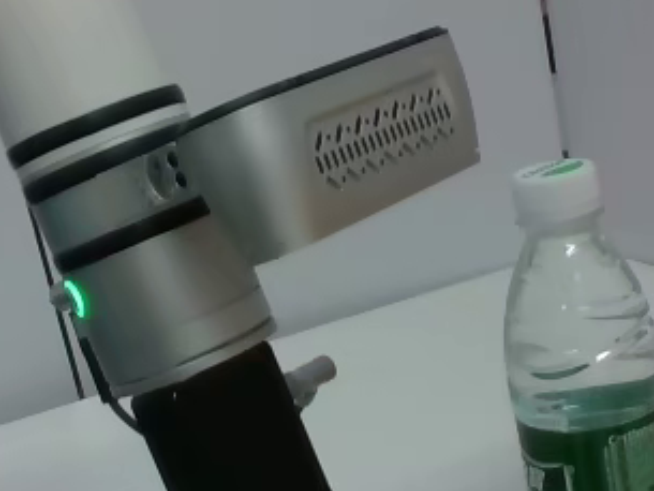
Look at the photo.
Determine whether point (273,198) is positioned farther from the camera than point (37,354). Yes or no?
No.

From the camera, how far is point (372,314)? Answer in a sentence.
Along the camera's viewing axis, point (372,314) is 980 millimetres out.

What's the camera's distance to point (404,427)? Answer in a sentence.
Point (404,427) has a depth from the camera of 755 millimetres.

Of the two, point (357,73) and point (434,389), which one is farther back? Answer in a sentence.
Of the pair point (357,73) and point (434,389), the one farther out is point (434,389).

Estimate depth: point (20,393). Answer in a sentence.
The z-distance from the camera to point (20,393) is 904 millimetres.

